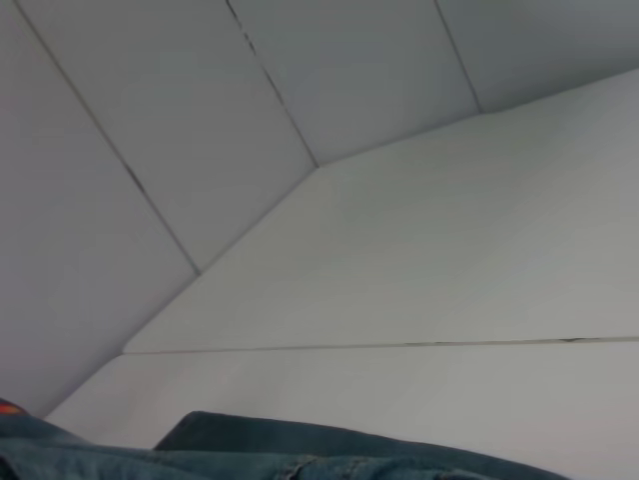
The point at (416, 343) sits 0.542 m from the camera.
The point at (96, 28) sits 0.933 m from the camera.
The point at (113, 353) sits 0.926 m from the camera.
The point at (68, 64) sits 0.900 m from the camera.
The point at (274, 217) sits 1.123 m from the camera.
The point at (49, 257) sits 0.868 m from the camera.
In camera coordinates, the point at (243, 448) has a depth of 0.529 m.
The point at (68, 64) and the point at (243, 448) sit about 0.653 m from each other.
